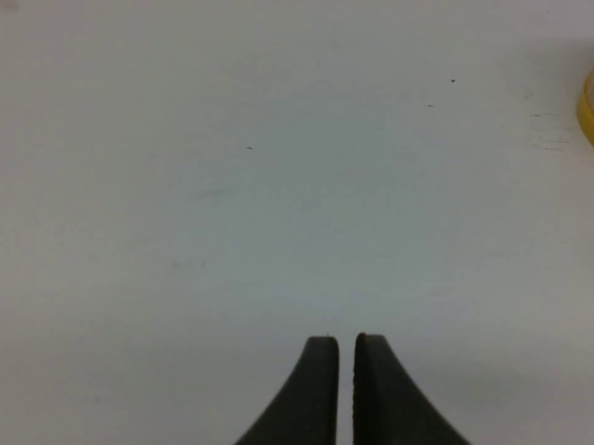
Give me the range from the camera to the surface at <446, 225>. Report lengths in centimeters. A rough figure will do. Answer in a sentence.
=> The z-distance from the camera to the surface at <446, 225> is 31 cm.
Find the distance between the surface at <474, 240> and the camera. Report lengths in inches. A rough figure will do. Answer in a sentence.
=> Relative to the camera, the surface at <474, 240> sits at a depth of 12 in.
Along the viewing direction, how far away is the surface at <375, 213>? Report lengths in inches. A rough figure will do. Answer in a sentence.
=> In camera coordinates, the surface at <375, 213> has a depth of 13 in.
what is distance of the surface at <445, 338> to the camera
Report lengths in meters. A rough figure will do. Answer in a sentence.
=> Measured from the camera, the surface at <445, 338> is 0.26 m away.
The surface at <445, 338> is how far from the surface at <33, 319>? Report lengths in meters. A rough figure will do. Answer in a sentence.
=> A straight line from the surface at <33, 319> to the surface at <445, 338> would be 0.19 m long.
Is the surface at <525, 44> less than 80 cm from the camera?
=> Yes
